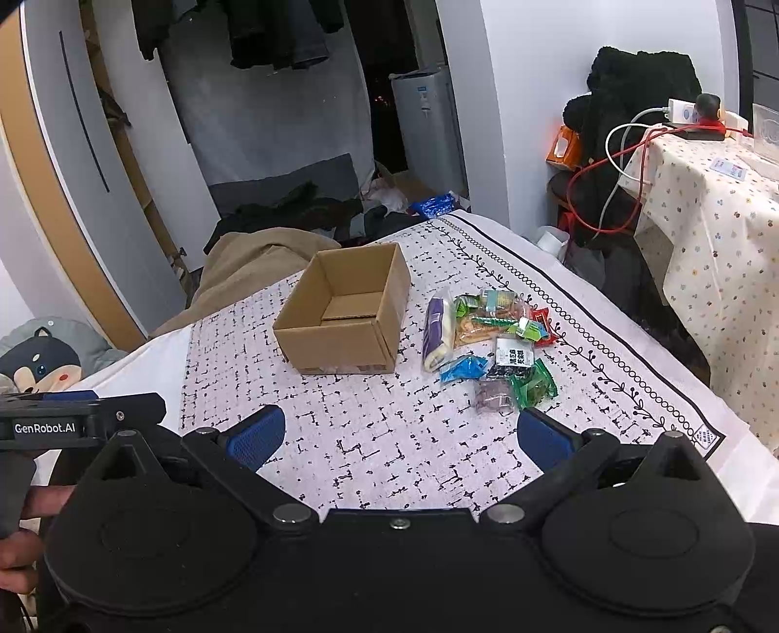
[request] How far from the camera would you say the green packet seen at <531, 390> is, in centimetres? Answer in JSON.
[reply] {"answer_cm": 39}
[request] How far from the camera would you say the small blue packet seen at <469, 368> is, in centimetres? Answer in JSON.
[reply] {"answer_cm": 44}
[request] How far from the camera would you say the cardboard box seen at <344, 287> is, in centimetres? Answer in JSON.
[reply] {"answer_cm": 64}
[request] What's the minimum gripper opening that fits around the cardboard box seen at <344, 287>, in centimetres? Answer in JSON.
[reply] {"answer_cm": 18}
